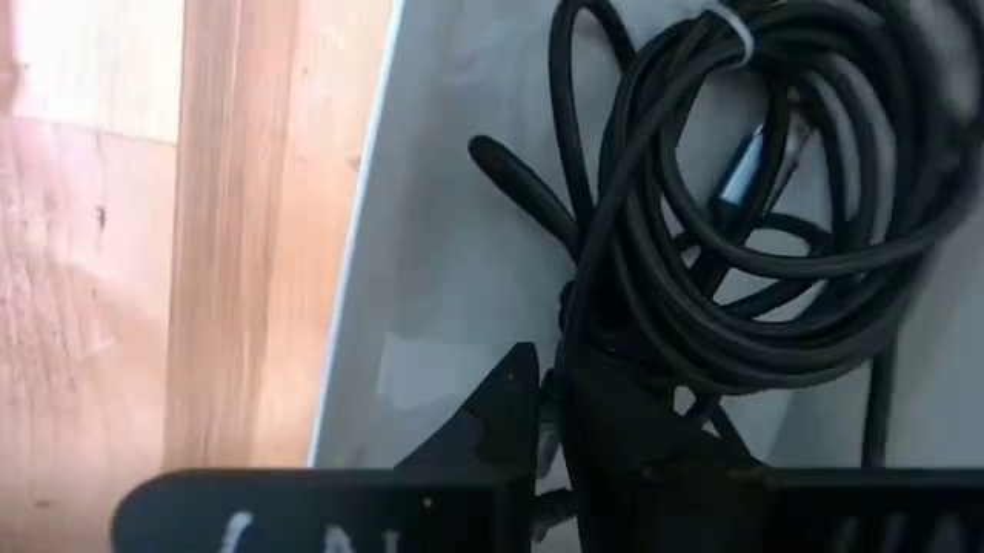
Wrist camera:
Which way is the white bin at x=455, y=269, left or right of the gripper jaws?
Left.
